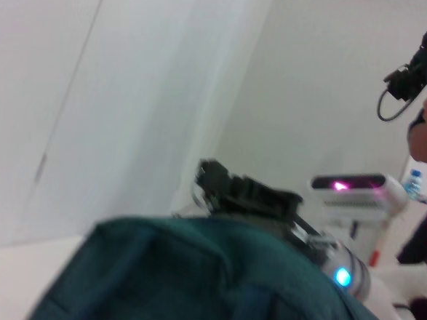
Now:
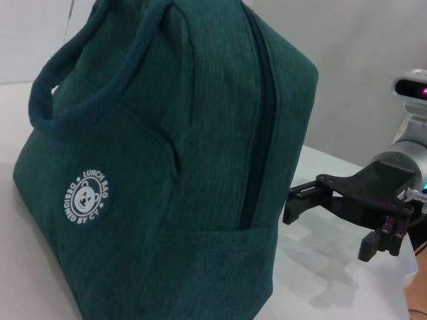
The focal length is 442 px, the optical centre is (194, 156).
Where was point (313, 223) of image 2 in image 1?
out of view
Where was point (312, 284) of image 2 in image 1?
out of view
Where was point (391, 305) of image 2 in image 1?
out of view
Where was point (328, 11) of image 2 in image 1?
[283, 172]
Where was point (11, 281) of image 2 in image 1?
out of view
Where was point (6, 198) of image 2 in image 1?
out of view
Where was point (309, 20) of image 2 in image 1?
[266, 178]
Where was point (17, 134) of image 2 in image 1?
out of view
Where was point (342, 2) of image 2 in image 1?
[296, 165]
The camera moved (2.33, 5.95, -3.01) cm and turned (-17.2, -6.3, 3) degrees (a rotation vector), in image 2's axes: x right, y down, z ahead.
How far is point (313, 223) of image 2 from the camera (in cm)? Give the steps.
In image 1: out of view, so can't triangulate
Estimated depth: about 51.9 cm
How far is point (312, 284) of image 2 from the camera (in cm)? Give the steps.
In image 1: out of view, so can't triangulate
Estimated depth: about 40.3 cm
